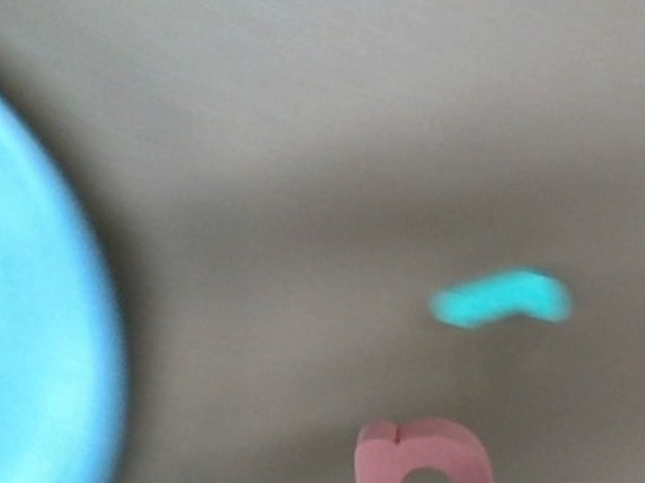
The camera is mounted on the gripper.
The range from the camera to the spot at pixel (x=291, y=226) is twenty-three centimetres.
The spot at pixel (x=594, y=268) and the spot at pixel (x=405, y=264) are five centimetres apart.
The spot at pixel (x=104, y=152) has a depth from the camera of twenty-three centimetres.
